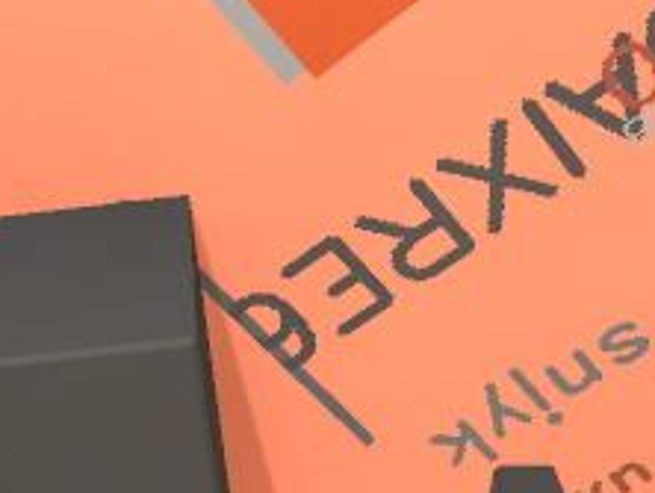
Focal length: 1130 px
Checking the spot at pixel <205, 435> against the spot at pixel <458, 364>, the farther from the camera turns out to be the spot at pixel <458, 364>.
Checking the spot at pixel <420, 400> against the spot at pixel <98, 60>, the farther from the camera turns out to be the spot at pixel <420, 400>.
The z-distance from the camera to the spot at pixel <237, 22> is 6.6 inches.
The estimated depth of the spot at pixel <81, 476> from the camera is 6.2 inches.
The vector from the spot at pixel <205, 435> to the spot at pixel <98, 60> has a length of 2.3 inches.
